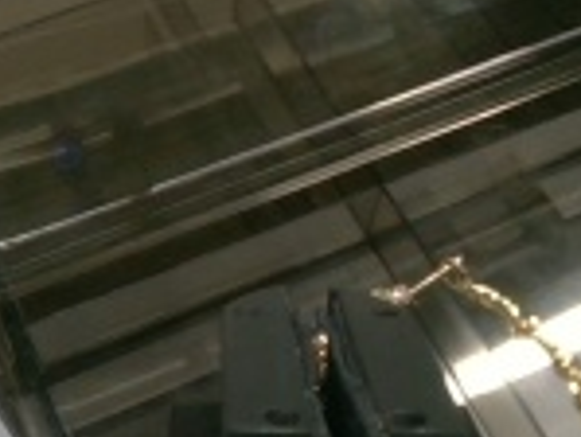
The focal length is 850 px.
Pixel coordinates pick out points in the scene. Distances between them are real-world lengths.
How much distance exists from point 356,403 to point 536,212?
0.464ft

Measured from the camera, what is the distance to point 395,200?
176 millimetres

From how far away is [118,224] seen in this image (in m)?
0.137

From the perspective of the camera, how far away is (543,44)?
16.7 cm

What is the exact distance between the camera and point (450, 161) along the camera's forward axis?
0.578ft

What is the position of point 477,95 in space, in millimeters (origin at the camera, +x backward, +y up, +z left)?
(-159, 22, -33)

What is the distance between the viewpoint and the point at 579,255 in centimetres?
25.4

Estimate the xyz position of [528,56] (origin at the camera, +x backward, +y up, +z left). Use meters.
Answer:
(-0.165, 0.030, -0.044)

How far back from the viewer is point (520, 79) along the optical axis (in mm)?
162

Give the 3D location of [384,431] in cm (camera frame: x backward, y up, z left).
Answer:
(-7.8, -2.0, -0.9)

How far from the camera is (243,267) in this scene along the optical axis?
16.7 centimetres

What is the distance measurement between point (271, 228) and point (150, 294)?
0.026 m

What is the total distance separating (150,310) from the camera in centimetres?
16.0

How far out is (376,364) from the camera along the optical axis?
0.090 meters
